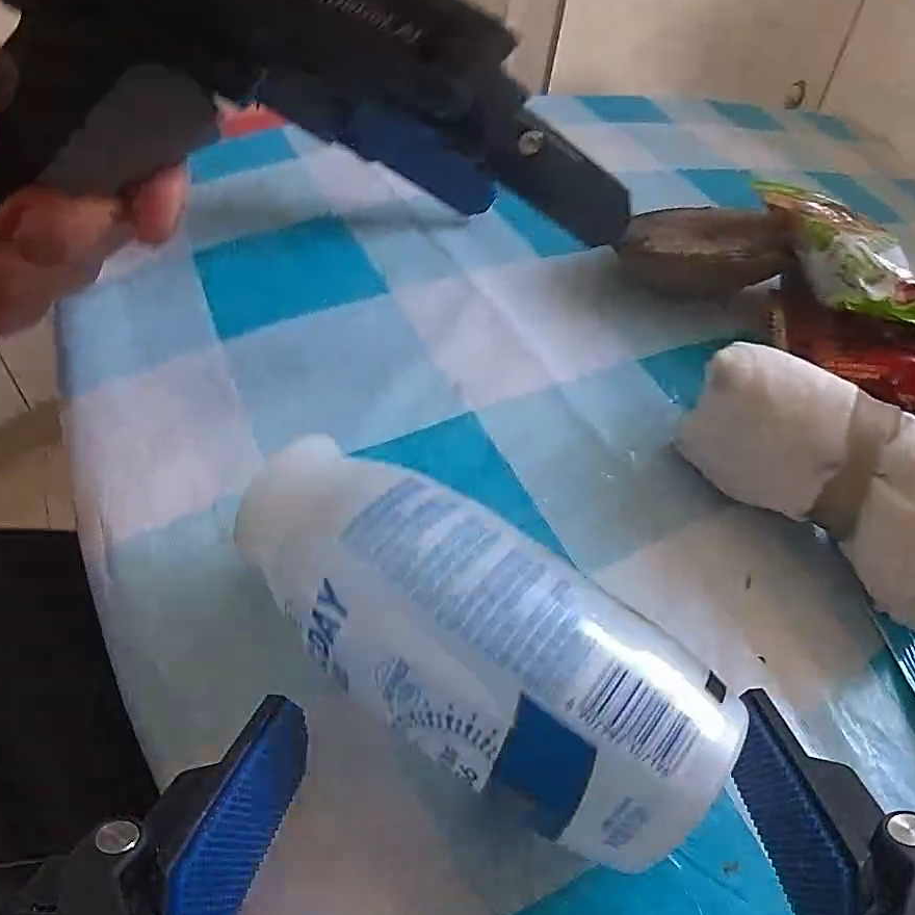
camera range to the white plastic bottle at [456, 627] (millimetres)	95
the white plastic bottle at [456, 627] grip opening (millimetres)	39
